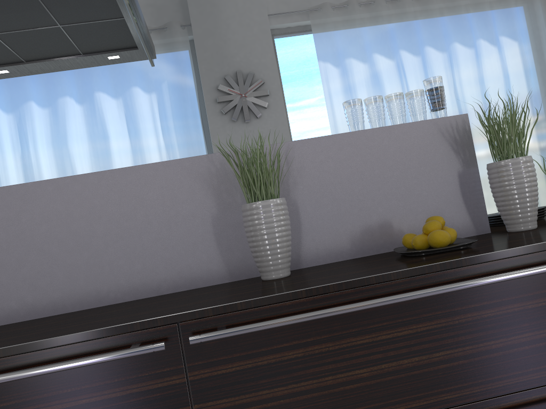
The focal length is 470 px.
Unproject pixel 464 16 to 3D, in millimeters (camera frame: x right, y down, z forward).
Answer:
(1981, -1948, 4900)

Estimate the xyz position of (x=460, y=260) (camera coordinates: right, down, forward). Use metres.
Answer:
(0.48, 0.14, 1.21)

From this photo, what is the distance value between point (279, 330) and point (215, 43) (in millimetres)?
3929

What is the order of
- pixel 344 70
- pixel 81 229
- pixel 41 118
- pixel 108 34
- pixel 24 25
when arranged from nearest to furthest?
pixel 81 229, pixel 24 25, pixel 108 34, pixel 41 118, pixel 344 70

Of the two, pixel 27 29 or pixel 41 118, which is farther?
pixel 41 118

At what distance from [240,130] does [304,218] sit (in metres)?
3.02

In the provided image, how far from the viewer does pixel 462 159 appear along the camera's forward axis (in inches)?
68.1

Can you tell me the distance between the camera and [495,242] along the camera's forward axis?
142 cm

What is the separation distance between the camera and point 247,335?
1.14 metres

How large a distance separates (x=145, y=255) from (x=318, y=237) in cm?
59

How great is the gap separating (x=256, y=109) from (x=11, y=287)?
3285 mm

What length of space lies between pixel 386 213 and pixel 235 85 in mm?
3152

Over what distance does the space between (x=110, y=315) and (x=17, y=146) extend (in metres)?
3.69

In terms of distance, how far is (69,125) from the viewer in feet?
14.7

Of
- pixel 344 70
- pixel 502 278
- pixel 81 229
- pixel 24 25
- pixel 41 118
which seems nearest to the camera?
pixel 502 278

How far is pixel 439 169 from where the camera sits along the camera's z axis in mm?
1718

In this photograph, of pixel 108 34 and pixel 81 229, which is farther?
pixel 108 34

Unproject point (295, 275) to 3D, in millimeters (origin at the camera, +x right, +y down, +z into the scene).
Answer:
(70, 221, 1469)

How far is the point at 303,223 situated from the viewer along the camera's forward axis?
165cm

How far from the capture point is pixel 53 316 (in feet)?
4.98

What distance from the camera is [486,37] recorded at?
496 centimetres

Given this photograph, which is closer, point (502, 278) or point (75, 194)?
point (502, 278)

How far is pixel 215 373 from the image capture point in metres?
1.13
